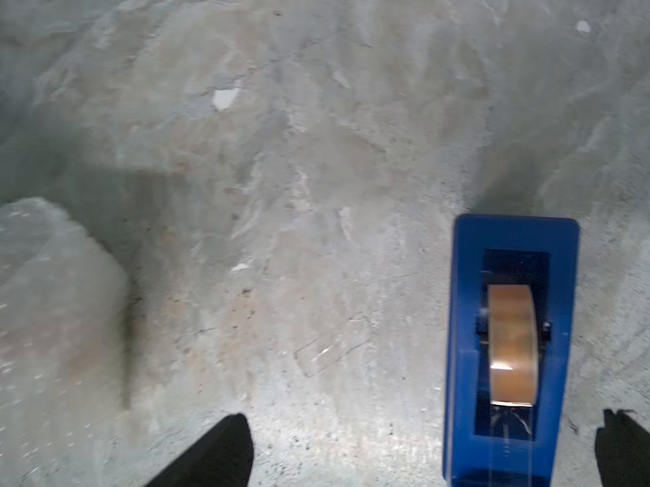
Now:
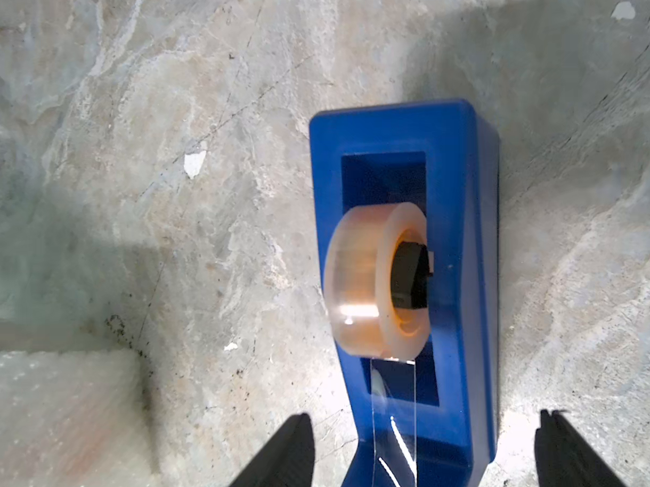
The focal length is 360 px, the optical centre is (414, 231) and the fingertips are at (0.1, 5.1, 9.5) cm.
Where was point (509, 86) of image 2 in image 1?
[507, 64]
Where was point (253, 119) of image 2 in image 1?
[293, 66]
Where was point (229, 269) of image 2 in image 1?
[249, 193]
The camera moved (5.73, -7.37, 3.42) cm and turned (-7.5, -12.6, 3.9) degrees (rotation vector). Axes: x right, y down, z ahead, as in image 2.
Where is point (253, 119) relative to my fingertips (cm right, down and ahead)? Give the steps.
In image 1: (293, 66)
Lens distortion: small
Corrected for the turn = (293, 66) rotated by (7.5, 12.6, -3.9) degrees = (359, 22)
Disparity in x = 359 - 253 = 106 px
Pixels from centre = 359 - 414 = -55 px
Depth = (focal length * move right - pixels from centre * move ahead) / disparity = (360 * 5.73 - (-55) * 3.42) / 106 = (2062.8 - (-188.1)) / 106 = 2250.9 / 106 = 21.2 cm
Right of the camera: about -9.5 cm
Down from the camera: about -6.2 cm
Offset = (right, down, depth) - fingertips = (-9.5, -6.2, 21.2) - (0.1, 5.1, 9.5) = (-9.6, -11.3, 11.7) cm
If I closed now, would that point be between the fingertips? no
